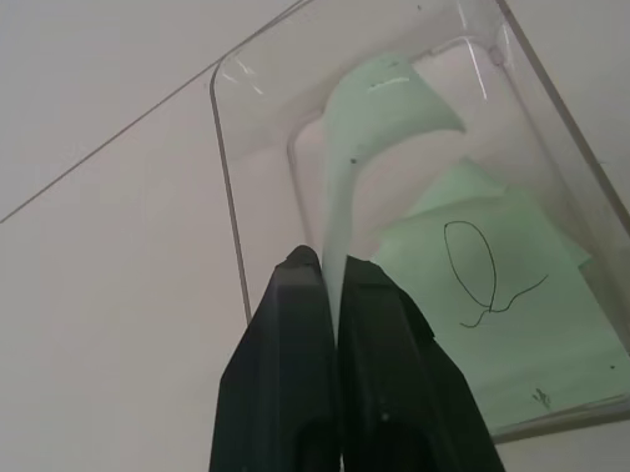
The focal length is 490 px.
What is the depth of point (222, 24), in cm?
30.9
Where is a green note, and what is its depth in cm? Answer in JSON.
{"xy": [485, 266], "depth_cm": 16.5}
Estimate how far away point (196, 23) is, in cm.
32.7
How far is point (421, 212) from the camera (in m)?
0.18
